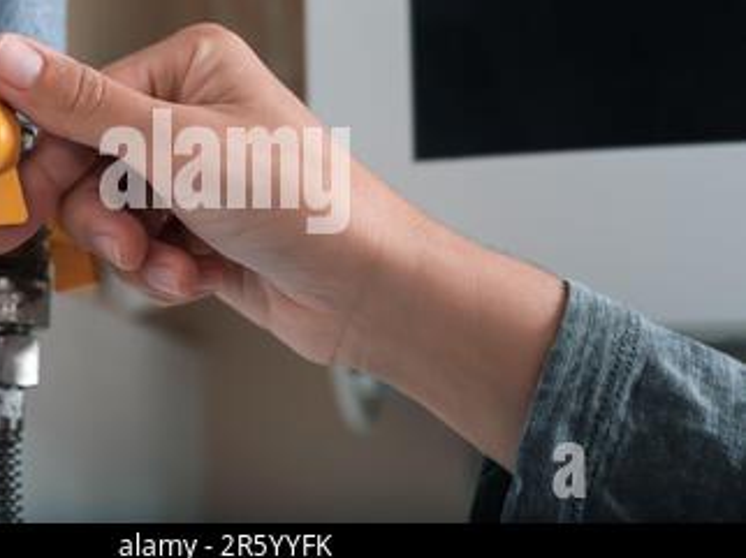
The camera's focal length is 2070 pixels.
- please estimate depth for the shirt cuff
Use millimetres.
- 632 millimetres.
